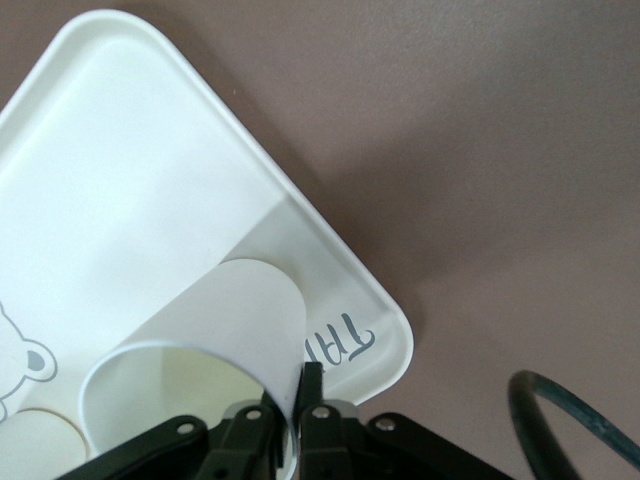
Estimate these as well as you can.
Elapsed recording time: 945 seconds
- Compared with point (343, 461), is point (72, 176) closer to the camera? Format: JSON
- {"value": false}
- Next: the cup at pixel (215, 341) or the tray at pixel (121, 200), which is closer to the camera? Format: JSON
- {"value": "cup"}
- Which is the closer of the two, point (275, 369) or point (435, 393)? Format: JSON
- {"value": "point (275, 369)"}
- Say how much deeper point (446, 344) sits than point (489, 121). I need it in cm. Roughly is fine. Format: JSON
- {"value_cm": 4}
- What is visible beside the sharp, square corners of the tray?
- The corners of the tray are in fact rounded, and a plain brownish surface is visible beside them.
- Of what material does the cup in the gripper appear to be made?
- The cup appears to be made of paper.
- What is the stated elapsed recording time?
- 945 seconds
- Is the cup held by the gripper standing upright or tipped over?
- The cup is tipped over, with its open end facing the lower left.
